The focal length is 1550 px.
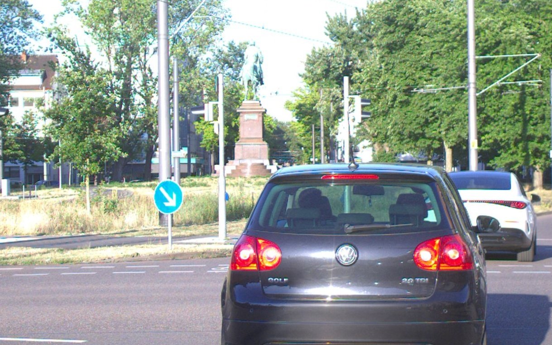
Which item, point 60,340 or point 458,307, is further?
point 60,340

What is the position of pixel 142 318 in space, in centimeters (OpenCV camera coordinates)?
(-128, 139, 1489)

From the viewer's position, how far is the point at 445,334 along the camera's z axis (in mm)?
9170

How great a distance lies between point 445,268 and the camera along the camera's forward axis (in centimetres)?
966

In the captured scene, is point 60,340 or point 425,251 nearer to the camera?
point 425,251

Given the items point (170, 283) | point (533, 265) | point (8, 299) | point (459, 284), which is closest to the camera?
point (459, 284)

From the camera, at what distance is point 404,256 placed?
931 centimetres

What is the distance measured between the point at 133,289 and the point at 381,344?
9.51 m

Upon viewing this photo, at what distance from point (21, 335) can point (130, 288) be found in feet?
16.7

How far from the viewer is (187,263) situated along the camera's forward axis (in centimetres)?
2416

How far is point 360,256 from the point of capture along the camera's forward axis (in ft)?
30.6

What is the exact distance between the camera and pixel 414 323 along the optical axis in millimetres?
9168

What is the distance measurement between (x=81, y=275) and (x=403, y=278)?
42.5ft

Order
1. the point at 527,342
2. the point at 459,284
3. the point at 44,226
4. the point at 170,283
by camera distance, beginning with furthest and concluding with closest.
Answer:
1. the point at 44,226
2. the point at 170,283
3. the point at 527,342
4. the point at 459,284

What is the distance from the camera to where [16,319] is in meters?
14.9

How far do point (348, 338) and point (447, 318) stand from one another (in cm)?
60

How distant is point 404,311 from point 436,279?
27 cm

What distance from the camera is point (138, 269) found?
22.9 metres

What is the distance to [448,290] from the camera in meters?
9.24

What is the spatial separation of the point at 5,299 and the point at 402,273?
8834 millimetres

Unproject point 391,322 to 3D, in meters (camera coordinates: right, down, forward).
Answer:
(0.68, 0.88, 9.19)

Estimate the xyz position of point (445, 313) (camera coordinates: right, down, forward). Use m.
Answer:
(1.00, 0.82, 9.20)

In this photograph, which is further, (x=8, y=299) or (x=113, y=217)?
(x=113, y=217)
